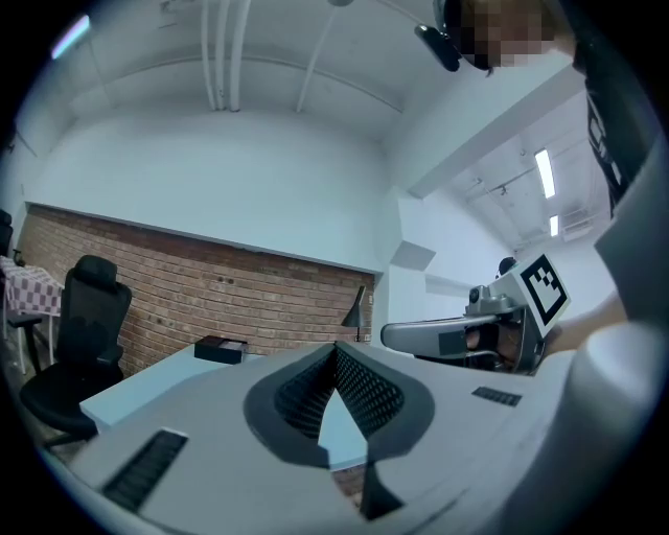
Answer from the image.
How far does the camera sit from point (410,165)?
119.2 centimeters.
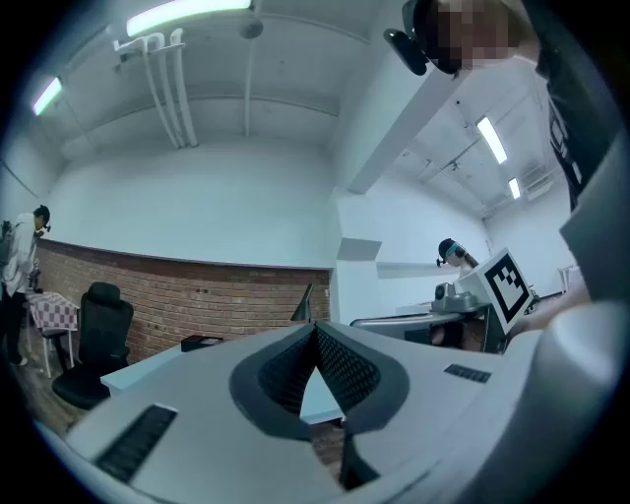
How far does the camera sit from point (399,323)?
11.2 centimeters.
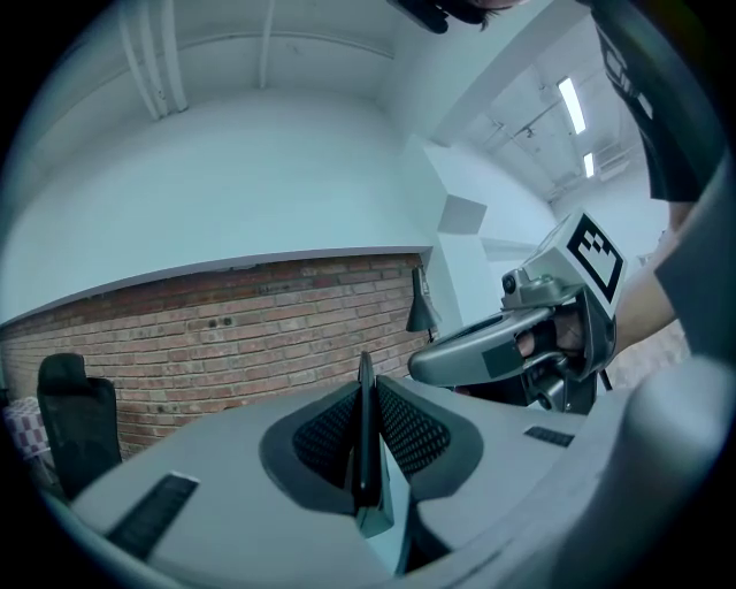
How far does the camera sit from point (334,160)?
81.6 centimeters.
